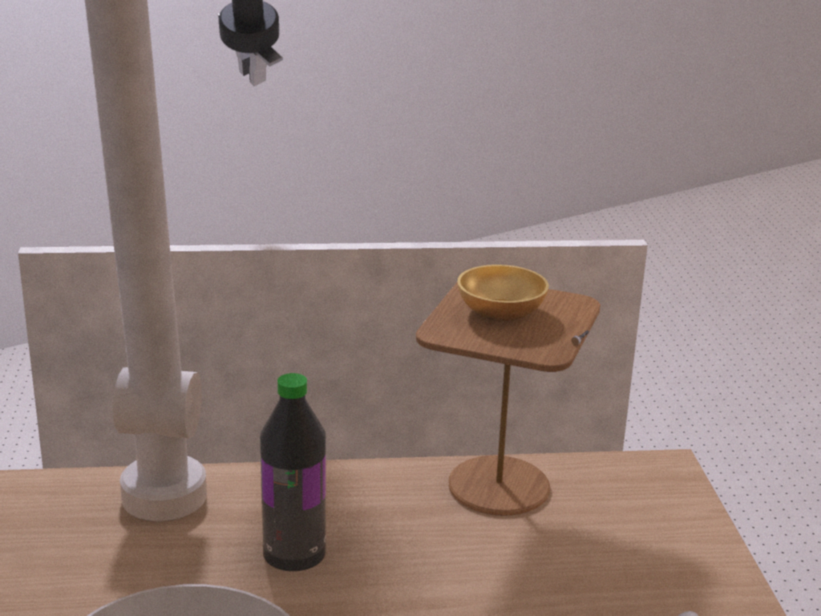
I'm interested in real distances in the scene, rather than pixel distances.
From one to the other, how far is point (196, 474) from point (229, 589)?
226mm

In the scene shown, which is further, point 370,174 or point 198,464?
point 370,174

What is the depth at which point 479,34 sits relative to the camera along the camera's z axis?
13.439ft

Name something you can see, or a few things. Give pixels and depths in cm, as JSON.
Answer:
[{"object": "bottle", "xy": [293, 480], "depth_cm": 126.0}]

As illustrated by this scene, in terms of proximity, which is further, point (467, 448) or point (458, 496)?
point (467, 448)

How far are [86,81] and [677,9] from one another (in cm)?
224.4

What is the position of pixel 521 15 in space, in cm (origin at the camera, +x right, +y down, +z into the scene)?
(37.2, -97.9, 416.5)

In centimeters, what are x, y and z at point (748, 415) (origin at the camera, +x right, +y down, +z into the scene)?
(91.1, 28.8, 335.0)

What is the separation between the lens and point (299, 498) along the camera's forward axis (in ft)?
4.167

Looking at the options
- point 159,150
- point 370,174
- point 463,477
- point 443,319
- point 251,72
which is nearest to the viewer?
point 159,150

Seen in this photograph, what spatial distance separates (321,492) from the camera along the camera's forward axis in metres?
1.287

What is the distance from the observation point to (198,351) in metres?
1.757

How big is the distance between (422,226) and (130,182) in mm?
3092

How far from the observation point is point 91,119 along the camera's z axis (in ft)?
11.347

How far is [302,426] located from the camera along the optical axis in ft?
4.097

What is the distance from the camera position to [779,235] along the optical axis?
14.912ft

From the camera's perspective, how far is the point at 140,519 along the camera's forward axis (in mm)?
1385

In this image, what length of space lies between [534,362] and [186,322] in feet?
2.094
